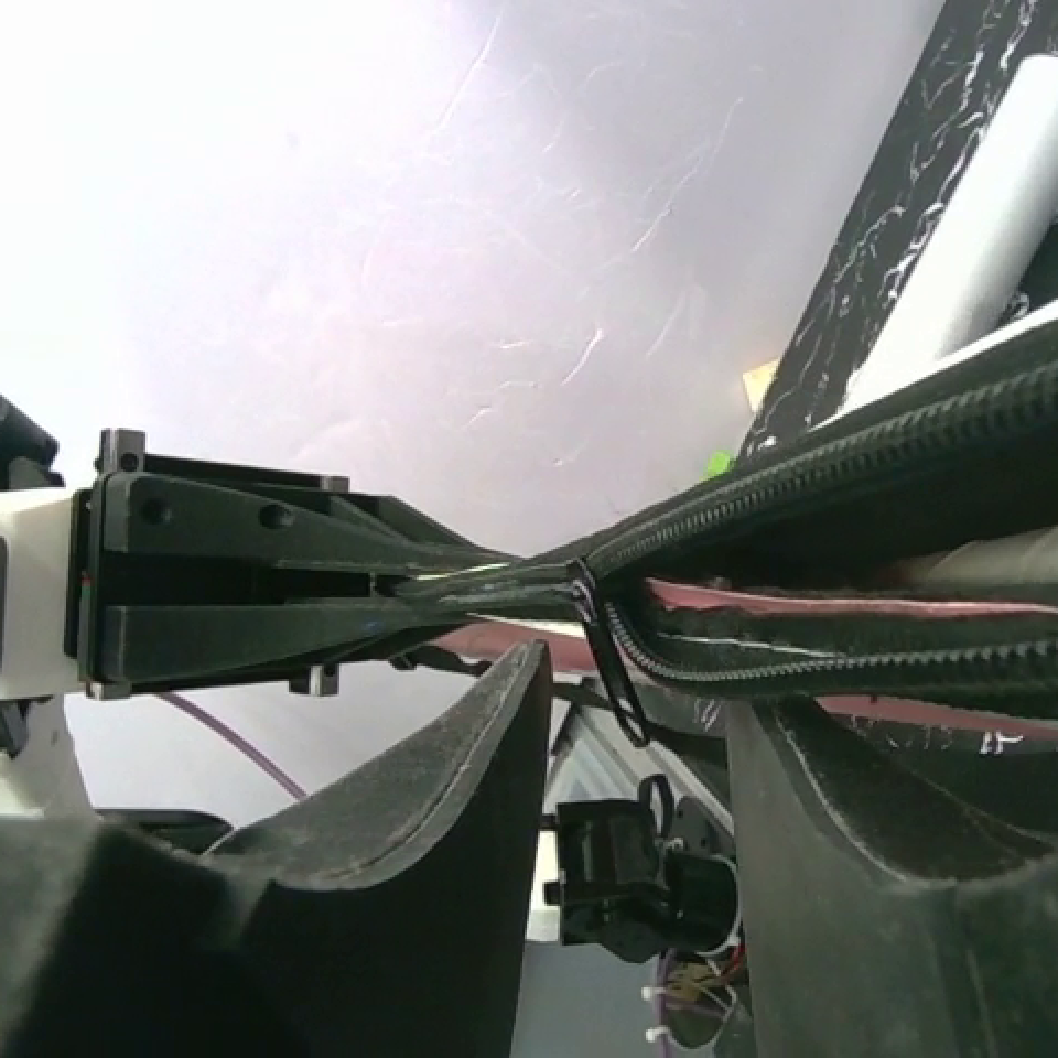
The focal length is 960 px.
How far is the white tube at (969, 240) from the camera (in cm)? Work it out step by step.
Real size ~ 6.3 cm
Opposite edges: (937, 223), (1025, 270)
Size in the image = sqrt((1025 - 937)**2 + (270 - 223)**2) = 100 px
Depth = focal length * real size / size in the image = 960 * 6.3 / 100 = 60.5 cm
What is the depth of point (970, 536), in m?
0.108
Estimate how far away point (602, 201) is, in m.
0.799
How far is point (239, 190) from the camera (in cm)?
69.1
